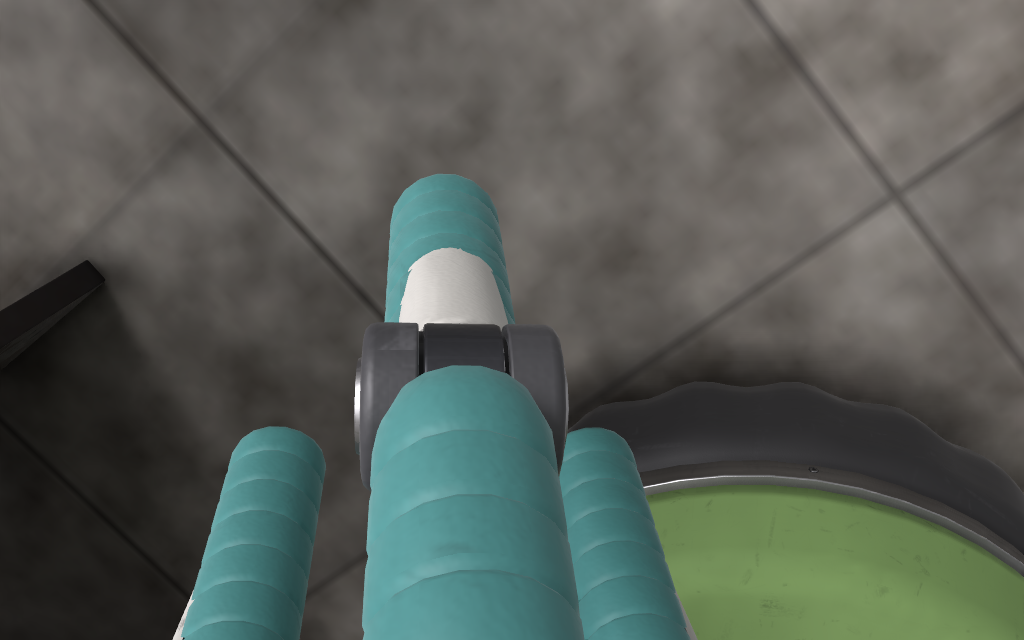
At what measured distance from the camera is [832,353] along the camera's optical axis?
796 millimetres

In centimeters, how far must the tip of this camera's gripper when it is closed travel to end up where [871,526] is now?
57.7

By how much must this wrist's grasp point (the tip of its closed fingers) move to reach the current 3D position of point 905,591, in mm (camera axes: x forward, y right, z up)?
(480, 260, -157)

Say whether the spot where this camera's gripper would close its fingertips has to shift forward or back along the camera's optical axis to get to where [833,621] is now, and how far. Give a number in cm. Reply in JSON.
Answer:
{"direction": "forward", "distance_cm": 48.7}

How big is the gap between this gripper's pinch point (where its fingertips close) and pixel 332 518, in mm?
855

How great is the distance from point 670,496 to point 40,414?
64.8 cm

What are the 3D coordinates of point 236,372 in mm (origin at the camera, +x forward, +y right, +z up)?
(899, -259, -49)

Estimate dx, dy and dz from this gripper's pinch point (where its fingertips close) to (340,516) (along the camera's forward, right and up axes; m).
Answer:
(0.816, -0.160, -0.178)

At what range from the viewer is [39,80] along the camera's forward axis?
81.5 centimetres

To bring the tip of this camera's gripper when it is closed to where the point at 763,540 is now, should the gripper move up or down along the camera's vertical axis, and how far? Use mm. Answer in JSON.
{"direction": "down", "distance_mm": 129}

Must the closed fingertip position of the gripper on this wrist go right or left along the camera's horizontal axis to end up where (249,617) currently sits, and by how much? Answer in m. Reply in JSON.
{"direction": "left", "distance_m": 0.021}

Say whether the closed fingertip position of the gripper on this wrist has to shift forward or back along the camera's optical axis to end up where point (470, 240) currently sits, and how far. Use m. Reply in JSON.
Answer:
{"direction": "back", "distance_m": 0.024}

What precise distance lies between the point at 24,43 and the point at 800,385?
701mm

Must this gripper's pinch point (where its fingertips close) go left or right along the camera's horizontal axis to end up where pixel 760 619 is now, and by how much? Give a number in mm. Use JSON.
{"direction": "right", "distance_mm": 172}

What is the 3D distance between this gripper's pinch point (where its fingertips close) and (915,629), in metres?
0.579

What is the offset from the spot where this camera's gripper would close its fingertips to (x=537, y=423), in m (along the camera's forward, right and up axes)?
(-0.060, 0.012, 0.008)

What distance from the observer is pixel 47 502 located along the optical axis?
3.281 feet

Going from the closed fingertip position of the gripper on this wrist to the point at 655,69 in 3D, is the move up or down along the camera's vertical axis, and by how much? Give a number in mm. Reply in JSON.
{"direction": "up", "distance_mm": 207}

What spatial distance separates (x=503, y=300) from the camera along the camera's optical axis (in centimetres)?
9.9

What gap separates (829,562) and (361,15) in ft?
1.729
